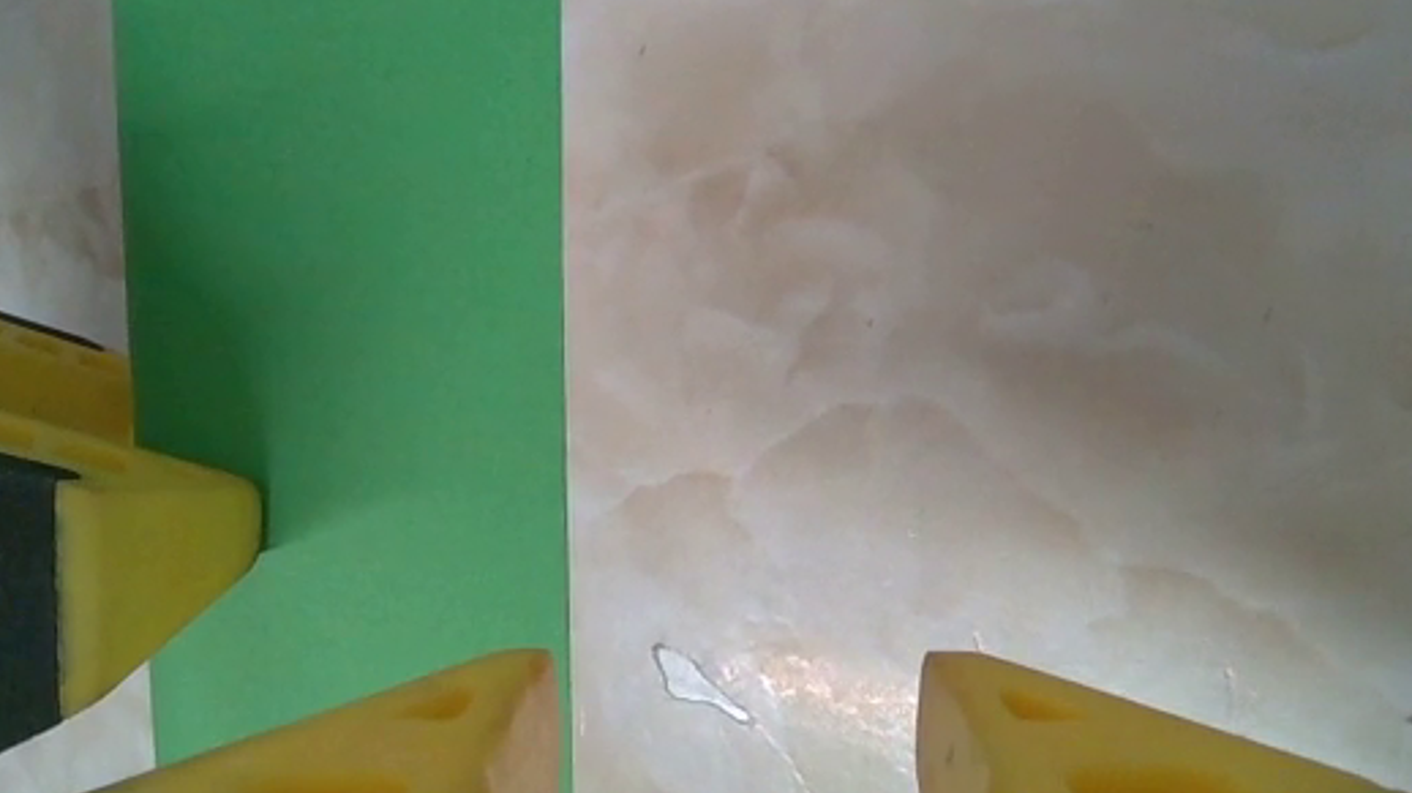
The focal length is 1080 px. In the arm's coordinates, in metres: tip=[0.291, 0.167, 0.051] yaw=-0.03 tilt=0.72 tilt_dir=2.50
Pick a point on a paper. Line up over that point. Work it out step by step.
Paper: pixel (353, 262)
Where the gripper would land: (942, 579)
Gap right in the picture ≈ -0.102 m
Gap up in the picture ≈ 0.037 m
Picture right, in the arm's axes = (cos(yaw), sin(yaw)) = (cos(-0.03), sin(-0.03)) = (1.000, -0.030)
Picture up, in the arm's axes = (-sin(yaw), cos(yaw)) = (0.030, 1.000)
Move = gap right × picture right + gap up × picture up = -0.102 × (1.000, -0.030) + 0.037 × (0.030, 1.000) = (-0.101, 0.040) m
Target = tip + move = (0.291, 0.167) + (-0.101, 0.040) = (0.190, 0.207) m
Length of the move = √((-0.101)² + 0.040²) = 0.109 m
Lined up already (within 0.02 m)? 0.109 ≥ 0.02, so no
